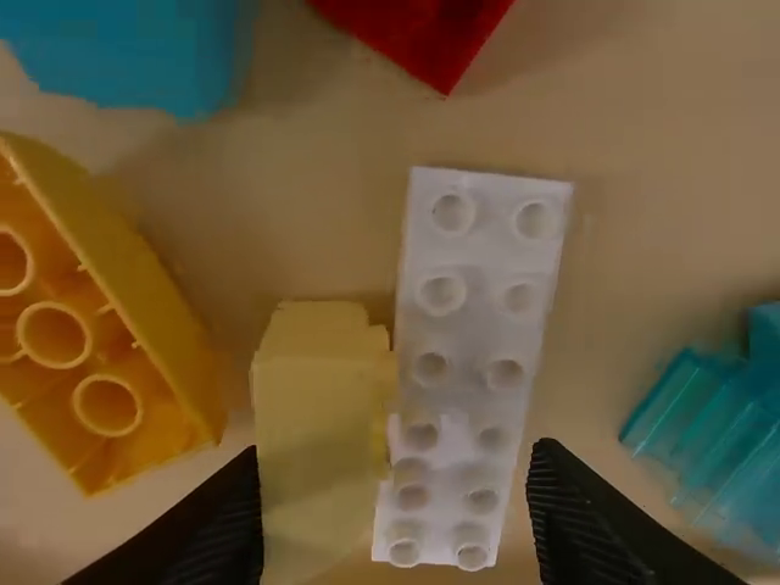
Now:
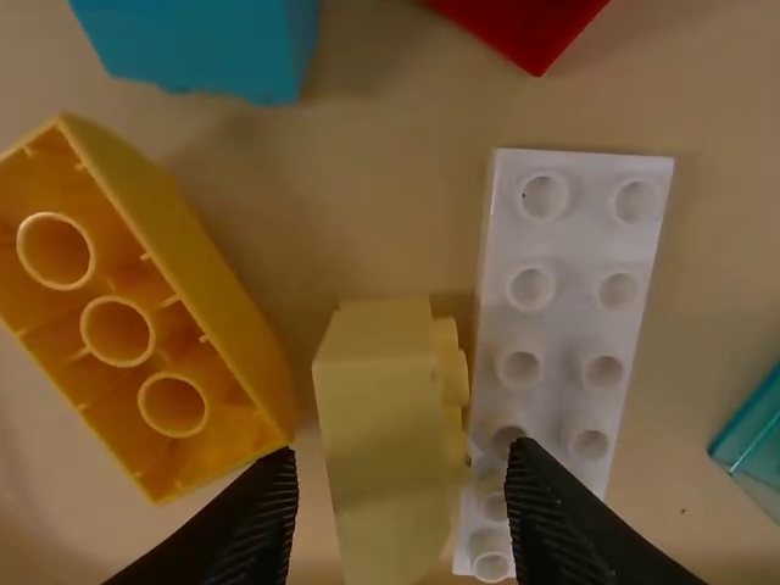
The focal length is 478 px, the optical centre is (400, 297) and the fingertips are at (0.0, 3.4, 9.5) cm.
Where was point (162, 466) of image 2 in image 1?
[96, 462]
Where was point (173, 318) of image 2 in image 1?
[111, 323]
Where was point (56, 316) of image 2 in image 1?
out of view
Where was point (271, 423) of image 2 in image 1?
[200, 424]
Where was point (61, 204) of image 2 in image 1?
out of view
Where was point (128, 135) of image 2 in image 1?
[63, 147]
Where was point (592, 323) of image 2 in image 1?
[497, 328]
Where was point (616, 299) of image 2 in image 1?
[519, 305]
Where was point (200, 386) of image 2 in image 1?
[133, 388]
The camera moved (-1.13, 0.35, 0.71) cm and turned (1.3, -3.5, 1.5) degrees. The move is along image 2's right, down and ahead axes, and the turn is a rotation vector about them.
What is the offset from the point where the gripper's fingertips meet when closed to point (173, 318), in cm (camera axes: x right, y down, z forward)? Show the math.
Same point in image 1: (111, 323)
Lens distortion: too large to triangulate
Depth by eye ~ 8.5 cm
Right of the camera = (x - centre x) * depth / focal length = (173 - 400) * 8.5 / 478 = -4.0 cm
Down from the camera = (y - centre y) * depth / focal length = (318 - 297) * 8.5 / 478 = 0.4 cm
Offset = (right, down, depth) - fingertips = (-4.0, 0.4, 8.5) - (0.0, 3.4, 9.5) = (-4.0, -3.0, -1.0) cm
If I closed now, would that point be between the fingertips? no
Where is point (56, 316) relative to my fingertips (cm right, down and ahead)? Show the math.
Same point in image 1: out of view, so can't triangulate
Depth by eye ~ 8.3 cm
Right of the camera = (x - centre x) * depth / focal length = (56 - 400) * 8.3 / 478 = -6.0 cm
Down from the camera = (y - centre y) * depth / focal length = (316 - 297) * 8.3 / 478 = 0.3 cm
Offset = (right, down, depth) - fingertips = (-6.0, 0.3, 8.3) - (0.0, 3.4, 9.5) = (-6.0, -3.1, -1.2) cm
If I closed now, would that point be between the fingertips? no
